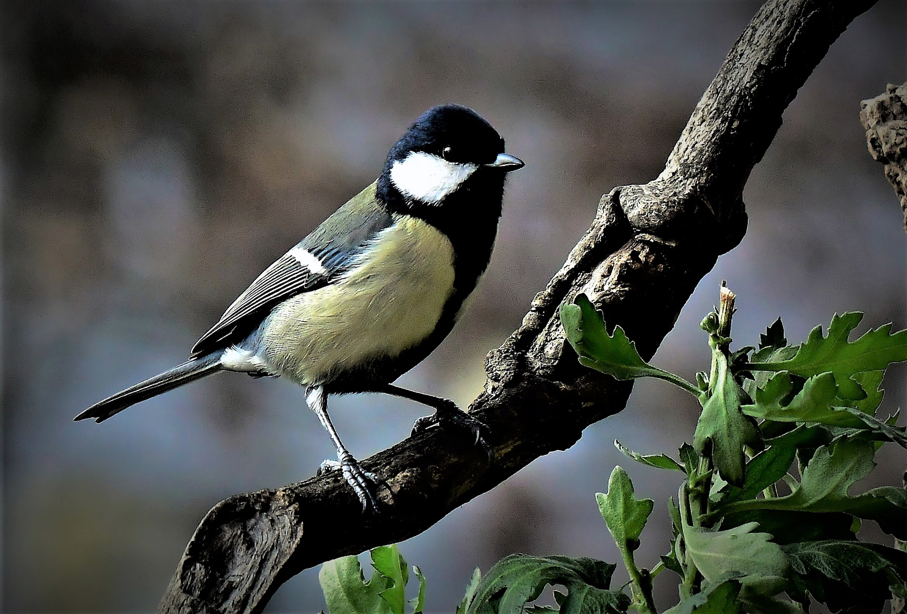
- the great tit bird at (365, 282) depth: 0.220 m
